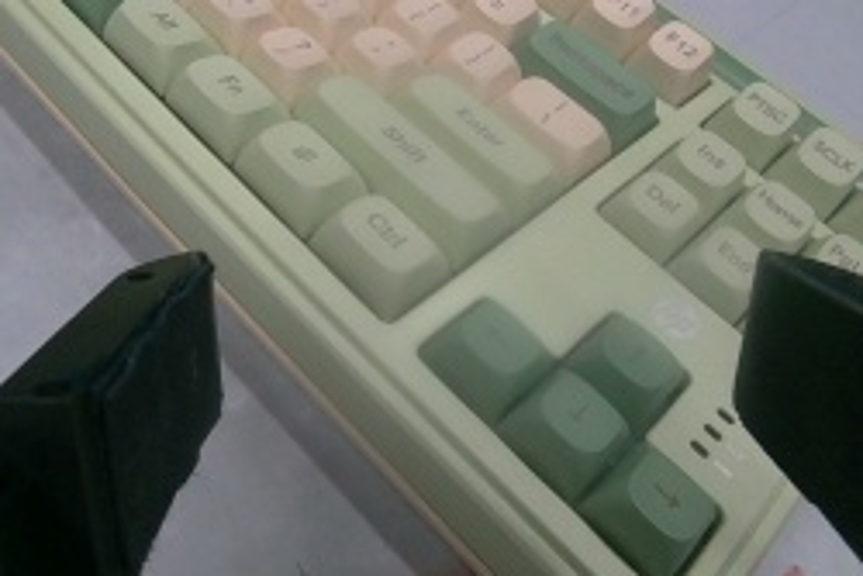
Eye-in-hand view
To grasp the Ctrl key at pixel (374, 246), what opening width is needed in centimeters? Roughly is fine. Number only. 2
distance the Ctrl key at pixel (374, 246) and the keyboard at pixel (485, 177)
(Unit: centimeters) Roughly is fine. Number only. 3
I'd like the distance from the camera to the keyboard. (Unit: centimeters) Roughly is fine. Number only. 16
